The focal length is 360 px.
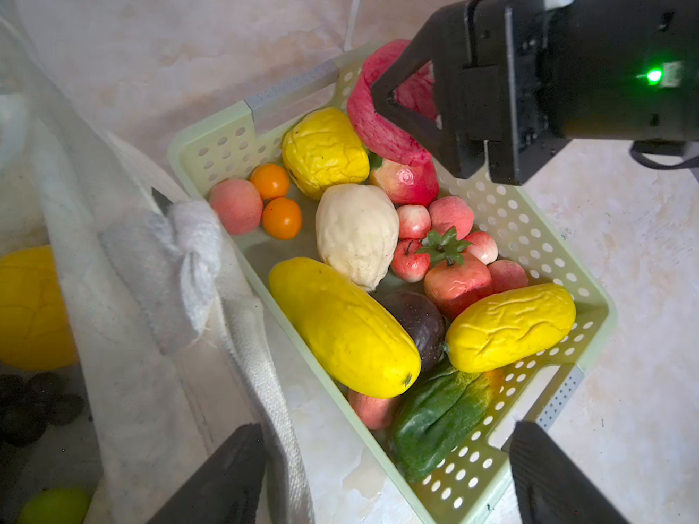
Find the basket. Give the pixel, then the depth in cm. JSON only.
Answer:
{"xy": [504, 216], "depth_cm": 30.0}

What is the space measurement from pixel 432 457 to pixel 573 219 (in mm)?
303

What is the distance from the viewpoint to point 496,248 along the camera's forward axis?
0.317 m

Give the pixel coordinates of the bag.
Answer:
[117, 269]

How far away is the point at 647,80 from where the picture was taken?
0.347 feet

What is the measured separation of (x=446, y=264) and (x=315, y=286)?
12.1 cm

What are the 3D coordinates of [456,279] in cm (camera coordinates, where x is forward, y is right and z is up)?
(28.3, 8.8, -1.3)

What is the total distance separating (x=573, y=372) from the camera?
242mm

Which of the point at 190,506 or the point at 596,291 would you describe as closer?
the point at 190,506

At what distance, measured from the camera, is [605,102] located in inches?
4.67

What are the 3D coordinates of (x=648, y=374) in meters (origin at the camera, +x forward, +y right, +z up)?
(0.346, 0.312, -0.110)

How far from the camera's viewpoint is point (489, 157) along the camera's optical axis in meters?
0.142

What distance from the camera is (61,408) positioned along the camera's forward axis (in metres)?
0.253

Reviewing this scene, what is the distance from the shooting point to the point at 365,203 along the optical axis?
27.0cm

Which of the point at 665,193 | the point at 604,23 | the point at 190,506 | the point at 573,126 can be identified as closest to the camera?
the point at 190,506

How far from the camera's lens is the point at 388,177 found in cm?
30.7

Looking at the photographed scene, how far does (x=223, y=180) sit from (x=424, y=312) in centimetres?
18.6

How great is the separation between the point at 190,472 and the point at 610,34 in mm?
220
